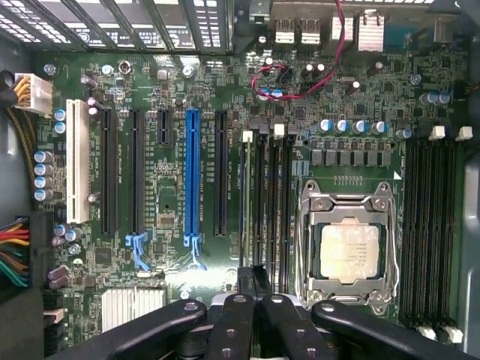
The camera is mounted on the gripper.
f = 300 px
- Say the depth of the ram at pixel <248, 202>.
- 21.8 cm.
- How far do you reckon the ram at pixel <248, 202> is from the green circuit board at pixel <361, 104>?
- 11.1 cm.
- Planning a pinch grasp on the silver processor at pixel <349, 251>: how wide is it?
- 4.4 cm.
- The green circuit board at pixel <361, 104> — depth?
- 21.9 cm.
